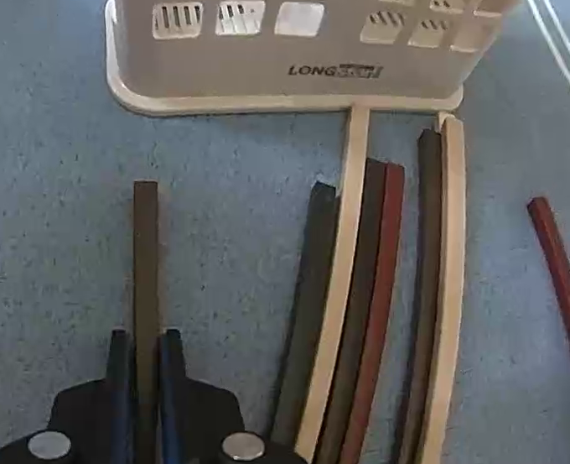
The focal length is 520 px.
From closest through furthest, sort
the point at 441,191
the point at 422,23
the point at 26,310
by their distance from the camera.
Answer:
1. the point at 26,310
2. the point at 422,23
3. the point at 441,191

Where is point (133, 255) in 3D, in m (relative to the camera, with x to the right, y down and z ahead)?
(-0.040, 0.006, 0.134)

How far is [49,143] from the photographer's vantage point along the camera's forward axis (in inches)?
5.53

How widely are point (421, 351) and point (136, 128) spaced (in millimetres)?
109

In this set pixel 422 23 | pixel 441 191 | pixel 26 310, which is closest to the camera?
pixel 26 310

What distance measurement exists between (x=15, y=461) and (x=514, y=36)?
0.252 meters

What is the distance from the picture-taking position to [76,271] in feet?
0.419

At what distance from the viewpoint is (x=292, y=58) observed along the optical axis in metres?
0.154

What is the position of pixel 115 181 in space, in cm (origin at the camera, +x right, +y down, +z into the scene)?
(-4.9, -1.5, 14.3)

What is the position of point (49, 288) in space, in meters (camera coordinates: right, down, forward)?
(-0.060, 0.015, 0.123)

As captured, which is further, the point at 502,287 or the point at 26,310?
the point at 502,287

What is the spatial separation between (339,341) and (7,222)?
97mm

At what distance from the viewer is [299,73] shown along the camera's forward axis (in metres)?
0.161

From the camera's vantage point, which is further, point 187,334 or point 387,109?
point 387,109

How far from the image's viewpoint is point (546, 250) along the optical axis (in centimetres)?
17.5

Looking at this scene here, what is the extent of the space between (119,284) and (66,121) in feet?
0.183

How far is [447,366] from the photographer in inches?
5.63

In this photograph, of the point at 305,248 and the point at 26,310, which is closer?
the point at 26,310

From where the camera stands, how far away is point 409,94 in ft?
0.596

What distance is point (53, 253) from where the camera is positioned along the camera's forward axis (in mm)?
127

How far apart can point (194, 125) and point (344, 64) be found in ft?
0.174

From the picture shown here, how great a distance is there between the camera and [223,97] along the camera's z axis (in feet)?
0.535

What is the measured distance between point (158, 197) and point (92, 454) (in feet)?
0.274
